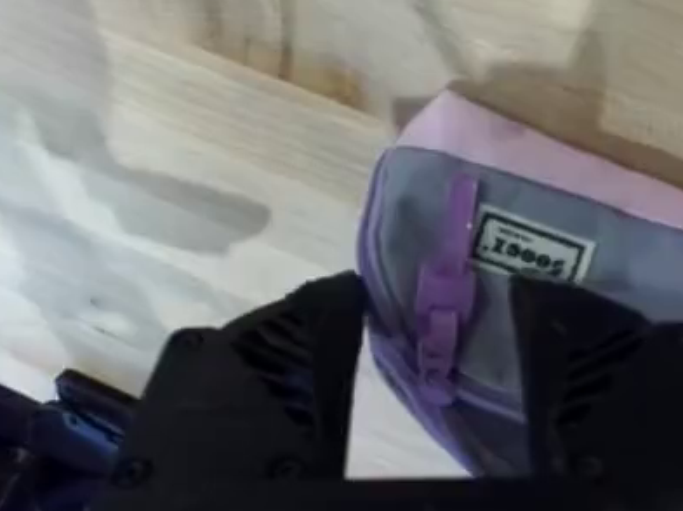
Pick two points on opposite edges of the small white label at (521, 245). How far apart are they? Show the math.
True size ≈ 3.9 cm
Edge pixels: (476, 234), (590, 263)
Size in pixels = √((590 − 476)² + (263 − 234)²) = 118 px
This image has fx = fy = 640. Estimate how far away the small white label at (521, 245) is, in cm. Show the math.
Distance from the camera = focal length × true size / size in pixels = 640 × 3.9 / 118 = 21.2 cm
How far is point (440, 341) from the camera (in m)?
0.20
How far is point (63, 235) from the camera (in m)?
0.36
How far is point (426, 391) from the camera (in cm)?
20.5
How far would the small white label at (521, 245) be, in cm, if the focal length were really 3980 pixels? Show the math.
Distance from the camera = focal length × true size / size in pixels = 3980 × 3.9 / 118 = 131.5 cm
